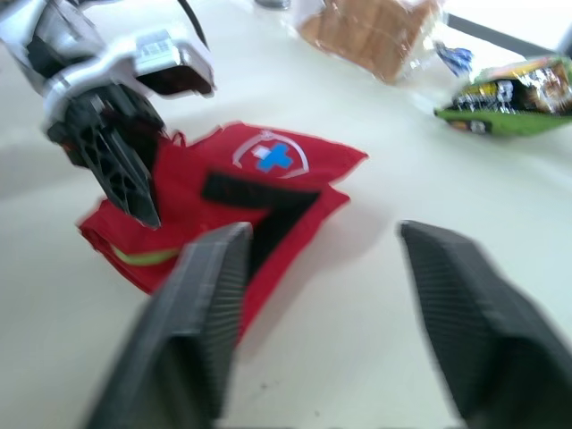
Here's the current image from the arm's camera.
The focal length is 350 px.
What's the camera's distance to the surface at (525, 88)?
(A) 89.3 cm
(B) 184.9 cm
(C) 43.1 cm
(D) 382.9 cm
C

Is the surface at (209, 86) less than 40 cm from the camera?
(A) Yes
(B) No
A

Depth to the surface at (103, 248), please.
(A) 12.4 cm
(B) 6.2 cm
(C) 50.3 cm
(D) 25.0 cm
D

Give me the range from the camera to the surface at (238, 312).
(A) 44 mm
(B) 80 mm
B

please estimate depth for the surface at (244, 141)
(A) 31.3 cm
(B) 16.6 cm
A

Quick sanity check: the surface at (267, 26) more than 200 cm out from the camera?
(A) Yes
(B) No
B

